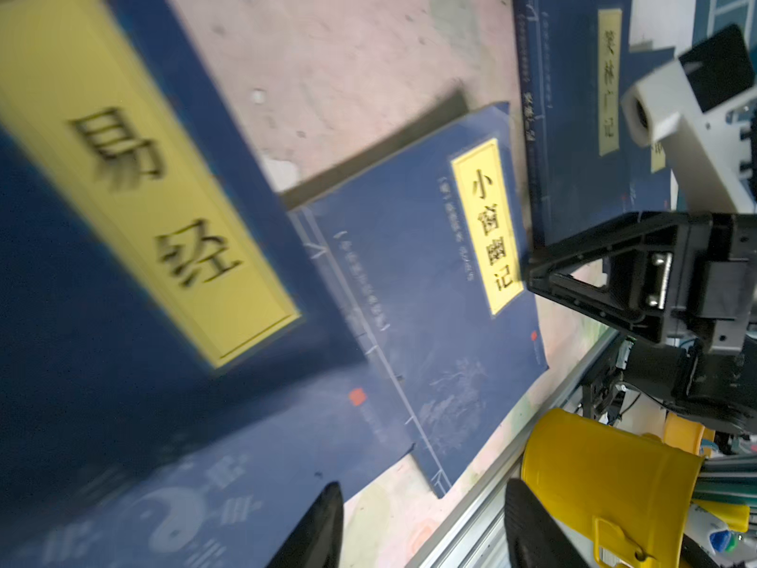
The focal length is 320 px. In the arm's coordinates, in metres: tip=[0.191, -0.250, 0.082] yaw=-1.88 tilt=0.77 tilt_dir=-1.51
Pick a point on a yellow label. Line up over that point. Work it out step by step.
Yellow label: at (74, 97)
Going straight down, the gripper lands at: (337, 424)
Offset right in the image ~ -0.058 m
Offset up in the image ~ 0.099 m
Image right, in the arm's axes = (cos(yaw), sin(yaw)) = (cos(-1.88), sin(-1.88)) = (-0.304, -0.953)
Image up, in the arm's axes = (-sin(yaw), cos(yaw)) = (0.953, -0.304)
Move = offset right * image right + offset up * image up = -0.058 * (-0.304, -0.953) + 0.099 * (0.953, -0.304) = (0.112, 0.025) m
Target = tip + move = (0.191, -0.250) + (0.112, 0.025) = (0.303, -0.225) m
Distance to move = sqrt(0.112**2 + 0.025**2) = 0.115 m
Lined up to begin with (within 0.02 m)? 0.115 >= 0.02, so no
